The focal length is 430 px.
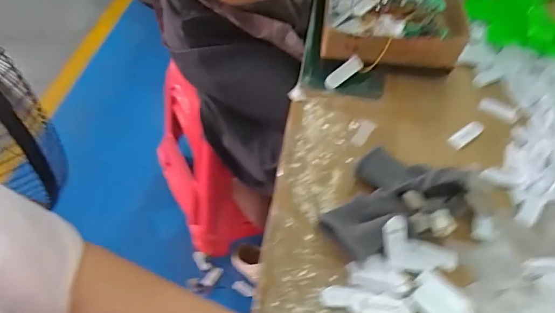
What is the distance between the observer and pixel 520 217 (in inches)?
20.78

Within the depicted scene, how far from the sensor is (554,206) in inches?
21.36

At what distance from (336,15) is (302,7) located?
175 mm

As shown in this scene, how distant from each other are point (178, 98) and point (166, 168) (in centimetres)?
30.4

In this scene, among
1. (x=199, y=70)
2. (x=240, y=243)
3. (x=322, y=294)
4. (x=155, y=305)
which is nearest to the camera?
(x=155, y=305)

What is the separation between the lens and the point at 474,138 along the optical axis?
0.617 meters

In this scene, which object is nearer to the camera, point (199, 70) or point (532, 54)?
point (532, 54)

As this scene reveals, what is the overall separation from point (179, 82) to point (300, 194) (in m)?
0.588

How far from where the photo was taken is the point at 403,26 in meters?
0.639

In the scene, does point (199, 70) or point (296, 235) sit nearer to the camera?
point (296, 235)

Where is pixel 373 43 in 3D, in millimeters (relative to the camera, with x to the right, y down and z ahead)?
(145, -170, 651)

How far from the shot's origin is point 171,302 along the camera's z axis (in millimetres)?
346

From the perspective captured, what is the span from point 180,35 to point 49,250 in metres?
0.580

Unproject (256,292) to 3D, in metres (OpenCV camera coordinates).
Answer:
(-0.023, 0.144, 0.458)

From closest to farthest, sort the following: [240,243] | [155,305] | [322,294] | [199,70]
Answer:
[155,305] < [322,294] < [199,70] < [240,243]

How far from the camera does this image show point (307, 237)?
48.7cm

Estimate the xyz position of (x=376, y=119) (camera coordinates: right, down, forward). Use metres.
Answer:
(0.144, -0.054, 0.627)

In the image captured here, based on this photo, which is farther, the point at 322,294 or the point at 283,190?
the point at 283,190

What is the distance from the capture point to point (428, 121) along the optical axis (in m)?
0.625

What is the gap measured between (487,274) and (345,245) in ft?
0.507

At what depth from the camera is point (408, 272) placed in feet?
1.488

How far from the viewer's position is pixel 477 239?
20.03 inches

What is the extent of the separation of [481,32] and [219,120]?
522mm
